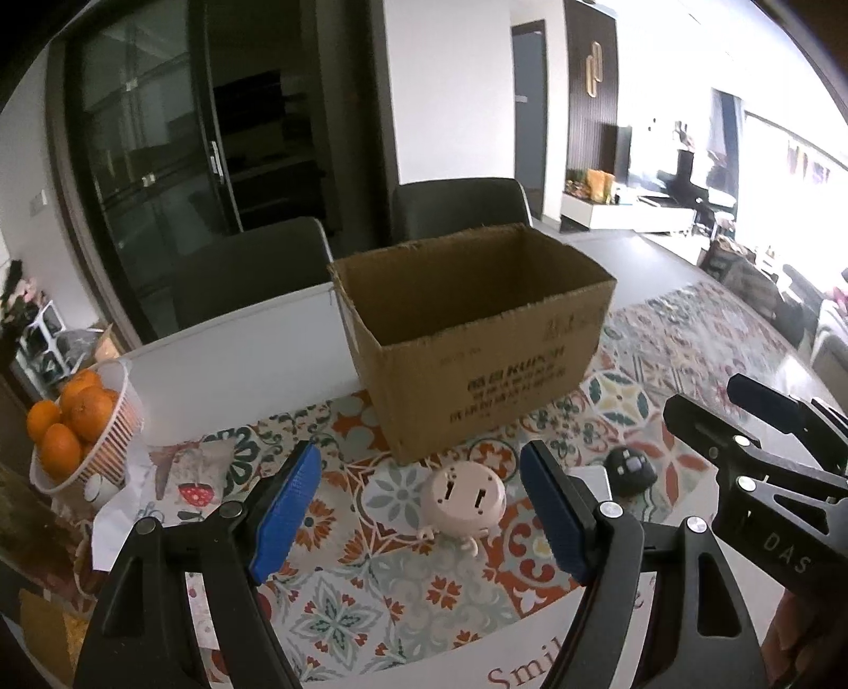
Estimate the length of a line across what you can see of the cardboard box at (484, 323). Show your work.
Actual size ≈ 20.0 cm
Opposite edges: (449, 235), (521, 413)
Apparent size = √((521 − 449)² + (413 − 235)²) = 192 px
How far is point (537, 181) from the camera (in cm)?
283.4
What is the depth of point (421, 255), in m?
0.325
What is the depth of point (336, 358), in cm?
42.5
